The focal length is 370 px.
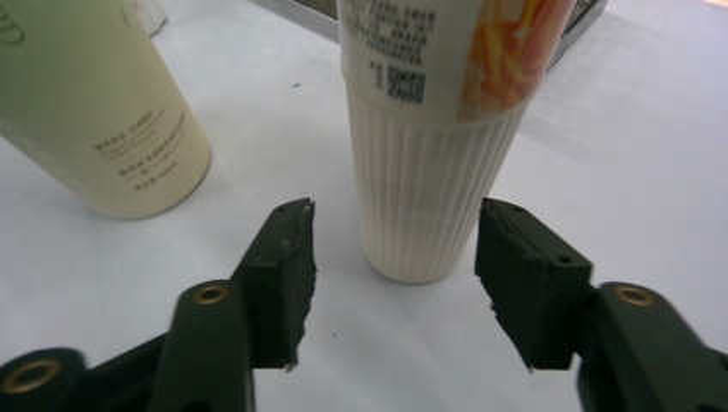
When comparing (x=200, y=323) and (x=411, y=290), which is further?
(x=411, y=290)

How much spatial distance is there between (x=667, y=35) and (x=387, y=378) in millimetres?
323

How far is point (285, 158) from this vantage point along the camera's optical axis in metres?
0.235

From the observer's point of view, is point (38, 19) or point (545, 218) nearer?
point (38, 19)

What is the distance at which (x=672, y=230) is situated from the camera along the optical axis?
19.6cm

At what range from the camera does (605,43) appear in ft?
0.916

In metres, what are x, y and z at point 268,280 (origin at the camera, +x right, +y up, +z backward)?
(-0.018, -0.014, -0.071)

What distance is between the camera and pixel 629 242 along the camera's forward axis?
19.4 cm

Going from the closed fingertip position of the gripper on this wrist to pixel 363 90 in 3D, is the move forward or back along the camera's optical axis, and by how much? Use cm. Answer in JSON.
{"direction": "back", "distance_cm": 1.8}

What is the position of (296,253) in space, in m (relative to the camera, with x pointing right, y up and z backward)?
(-0.014, -0.010, -0.079)

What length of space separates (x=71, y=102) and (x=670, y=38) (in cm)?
38.1

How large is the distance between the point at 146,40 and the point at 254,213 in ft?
0.329

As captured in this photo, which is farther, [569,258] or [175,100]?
[175,100]

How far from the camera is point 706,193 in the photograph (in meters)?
0.208

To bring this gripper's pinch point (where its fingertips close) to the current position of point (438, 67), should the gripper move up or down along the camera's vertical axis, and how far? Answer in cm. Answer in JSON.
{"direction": "up", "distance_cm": 3.5}

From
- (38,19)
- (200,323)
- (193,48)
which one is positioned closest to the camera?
(200,323)

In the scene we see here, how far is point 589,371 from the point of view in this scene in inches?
2.65

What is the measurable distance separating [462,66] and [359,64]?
0.025 meters

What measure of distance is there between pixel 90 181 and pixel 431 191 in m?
0.169

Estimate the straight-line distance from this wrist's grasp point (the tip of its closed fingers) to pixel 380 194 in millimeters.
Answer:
20

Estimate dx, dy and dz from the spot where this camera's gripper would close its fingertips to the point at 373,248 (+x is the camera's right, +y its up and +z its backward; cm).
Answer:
(-0.4, -1.3, -6.1)

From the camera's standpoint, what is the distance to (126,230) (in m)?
0.213

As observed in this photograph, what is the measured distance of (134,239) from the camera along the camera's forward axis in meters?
0.209

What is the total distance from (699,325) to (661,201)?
6.8 centimetres

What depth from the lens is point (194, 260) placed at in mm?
201

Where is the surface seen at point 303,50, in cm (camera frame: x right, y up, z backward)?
(-4.7, 12.1, -29.2)

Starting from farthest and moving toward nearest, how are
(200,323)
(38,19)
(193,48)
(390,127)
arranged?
(193,48)
(38,19)
(390,127)
(200,323)
